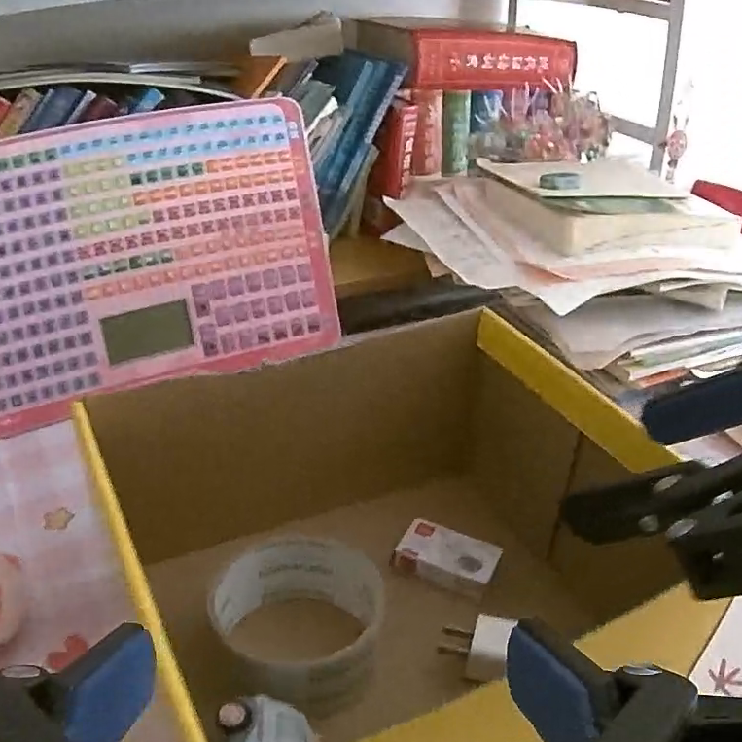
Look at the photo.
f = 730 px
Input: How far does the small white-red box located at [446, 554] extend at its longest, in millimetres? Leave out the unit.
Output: 55
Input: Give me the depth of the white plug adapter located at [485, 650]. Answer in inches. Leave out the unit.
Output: 13.1
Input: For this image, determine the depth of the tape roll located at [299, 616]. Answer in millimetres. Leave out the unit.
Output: 376
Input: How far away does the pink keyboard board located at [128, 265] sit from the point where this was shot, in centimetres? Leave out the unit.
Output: 51.6
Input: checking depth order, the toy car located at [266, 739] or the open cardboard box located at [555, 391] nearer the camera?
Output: toy car
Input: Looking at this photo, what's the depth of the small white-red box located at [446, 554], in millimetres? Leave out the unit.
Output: 396
